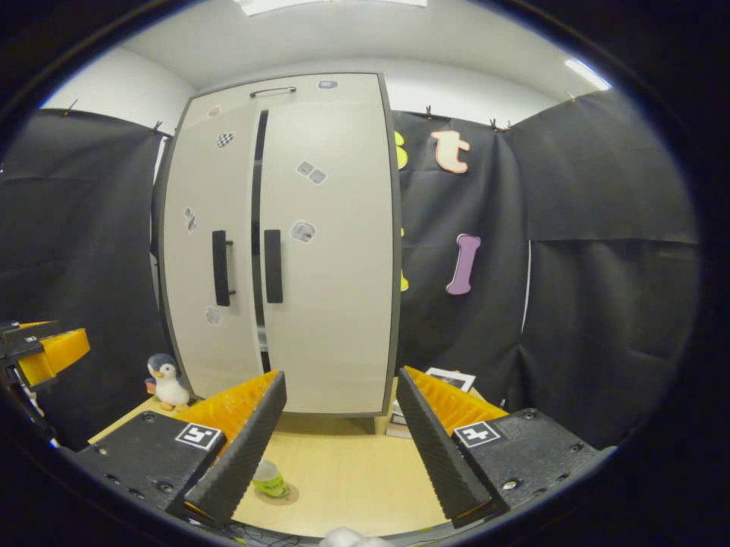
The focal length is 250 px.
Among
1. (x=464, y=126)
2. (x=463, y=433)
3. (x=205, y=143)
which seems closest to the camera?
(x=463, y=433)

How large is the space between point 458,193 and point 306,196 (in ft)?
2.714

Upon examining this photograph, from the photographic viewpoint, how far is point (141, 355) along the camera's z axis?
2.414 ft

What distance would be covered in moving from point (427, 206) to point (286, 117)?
2.440 feet

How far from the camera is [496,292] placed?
1028 mm

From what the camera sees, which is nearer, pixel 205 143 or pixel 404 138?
pixel 205 143

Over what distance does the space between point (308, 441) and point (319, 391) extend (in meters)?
0.234

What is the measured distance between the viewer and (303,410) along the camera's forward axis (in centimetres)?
47.6

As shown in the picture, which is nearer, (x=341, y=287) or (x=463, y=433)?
(x=463, y=433)

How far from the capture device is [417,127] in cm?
95.1

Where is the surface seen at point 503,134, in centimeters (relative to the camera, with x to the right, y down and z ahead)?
(77.5, -83.2, 93.1)

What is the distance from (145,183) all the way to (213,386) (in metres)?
1.120

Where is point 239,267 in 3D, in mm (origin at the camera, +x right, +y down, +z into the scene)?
(-233, -15, 414)

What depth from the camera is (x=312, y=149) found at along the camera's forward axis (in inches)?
16.00

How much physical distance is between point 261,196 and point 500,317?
1.140 meters

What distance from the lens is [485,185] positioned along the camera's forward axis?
3.182ft

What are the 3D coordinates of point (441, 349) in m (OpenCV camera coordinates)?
(0.372, 0.405, 1.068)

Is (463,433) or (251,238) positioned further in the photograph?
(251,238)

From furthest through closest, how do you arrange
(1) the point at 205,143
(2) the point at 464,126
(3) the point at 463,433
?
(2) the point at 464,126 → (1) the point at 205,143 → (3) the point at 463,433

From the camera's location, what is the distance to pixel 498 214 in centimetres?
99.2

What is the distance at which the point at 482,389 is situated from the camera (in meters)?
1.091

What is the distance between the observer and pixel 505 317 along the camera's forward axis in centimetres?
103.6

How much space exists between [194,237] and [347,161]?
1.158 ft
